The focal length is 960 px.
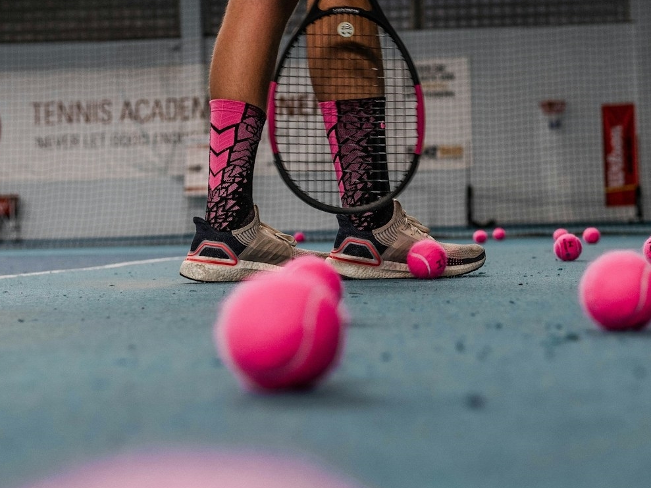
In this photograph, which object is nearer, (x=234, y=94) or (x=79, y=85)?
(x=234, y=94)

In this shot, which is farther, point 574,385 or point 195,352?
point 195,352

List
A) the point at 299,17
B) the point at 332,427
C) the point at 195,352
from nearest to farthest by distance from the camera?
1. the point at 332,427
2. the point at 195,352
3. the point at 299,17

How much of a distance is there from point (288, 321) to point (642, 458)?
0.38m

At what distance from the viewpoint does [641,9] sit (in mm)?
12545

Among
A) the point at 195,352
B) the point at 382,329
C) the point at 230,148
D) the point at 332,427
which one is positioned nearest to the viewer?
the point at 332,427

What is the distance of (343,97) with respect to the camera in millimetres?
2351

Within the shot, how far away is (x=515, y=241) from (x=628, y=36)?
678 cm

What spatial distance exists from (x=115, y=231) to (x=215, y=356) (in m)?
12.3

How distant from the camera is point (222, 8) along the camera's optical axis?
12.8 meters

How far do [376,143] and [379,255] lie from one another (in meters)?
0.28

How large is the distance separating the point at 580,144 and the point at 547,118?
57 cm

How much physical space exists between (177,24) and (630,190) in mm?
6455

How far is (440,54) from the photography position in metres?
12.9

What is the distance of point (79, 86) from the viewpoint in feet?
43.0

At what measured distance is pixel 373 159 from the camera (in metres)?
2.35

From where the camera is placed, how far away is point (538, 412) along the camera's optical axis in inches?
29.1

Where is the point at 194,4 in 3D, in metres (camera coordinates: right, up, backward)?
(-1.71, 3.15, -12.82)

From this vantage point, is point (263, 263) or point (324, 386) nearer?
point (324, 386)

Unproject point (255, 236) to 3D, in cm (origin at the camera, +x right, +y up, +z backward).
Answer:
(-17, 2, -232)

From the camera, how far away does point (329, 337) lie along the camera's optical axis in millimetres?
905

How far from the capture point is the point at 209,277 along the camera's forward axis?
2304mm

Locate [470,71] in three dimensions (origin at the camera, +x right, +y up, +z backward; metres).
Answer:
(1.96, 2.32, -12.80)
